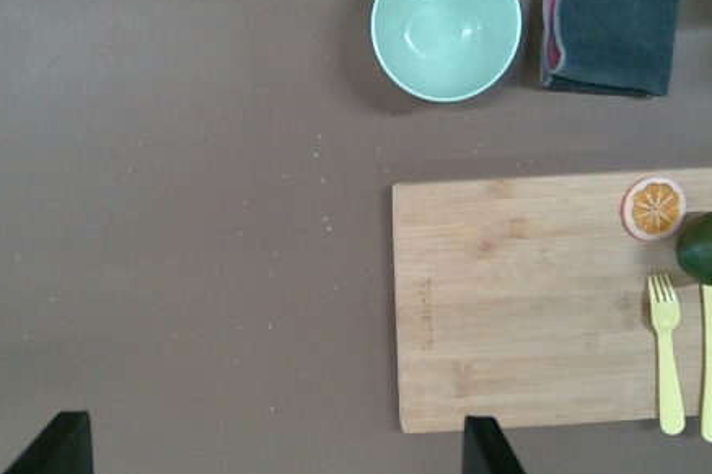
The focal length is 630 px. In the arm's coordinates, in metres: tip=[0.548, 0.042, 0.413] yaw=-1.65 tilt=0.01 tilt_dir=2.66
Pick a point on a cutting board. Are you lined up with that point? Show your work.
Cutting board: at (522, 272)
Going straight down, the gripper lands at: (311, 208)
Gap right in the image ≈ 0.190 m
Gap up in the image ≈ -0.061 m
Image right, in the arm's axes = (cos(yaw), sin(yaw)) = (cos(-1.65), sin(-1.65)) = (-0.079, -0.997)
Image up, in the arm's axes = (-sin(yaw), cos(yaw)) = (0.997, -0.079)
Move = gap right × image right + gap up × image up = 0.190 × (-0.079, -0.997) + (-0.061) × (0.997, -0.079) = (-0.076, -0.185) m
Goal = tip + move = (0.548, 0.042) + (-0.076, -0.185) = (0.472, -0.143) m
Length of the move = √((-0.076)² + (-0.185)²) = 0.200 m
Lined up (within 0.02 m)? 0.200 ≥ 0.02, so no
